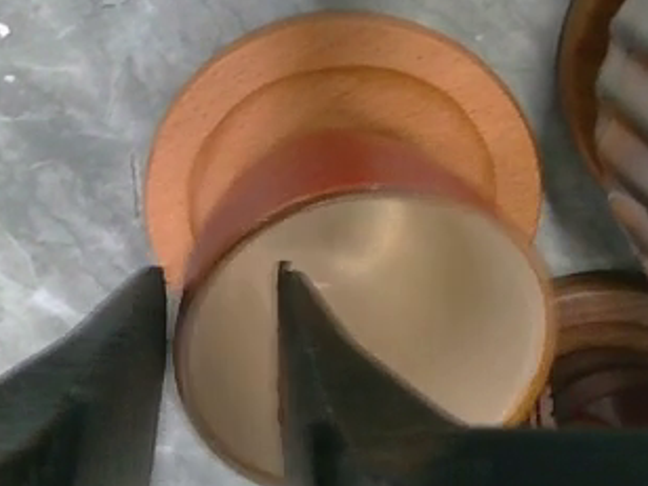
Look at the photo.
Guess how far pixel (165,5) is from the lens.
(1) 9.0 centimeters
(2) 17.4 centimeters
2
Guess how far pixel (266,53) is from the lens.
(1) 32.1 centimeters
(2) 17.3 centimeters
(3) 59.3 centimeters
2
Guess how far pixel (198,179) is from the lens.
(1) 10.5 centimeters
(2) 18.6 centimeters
2
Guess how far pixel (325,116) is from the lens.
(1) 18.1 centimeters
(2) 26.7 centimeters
1
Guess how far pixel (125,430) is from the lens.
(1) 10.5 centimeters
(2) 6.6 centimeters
1
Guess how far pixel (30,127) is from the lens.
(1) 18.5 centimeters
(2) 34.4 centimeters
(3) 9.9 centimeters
1
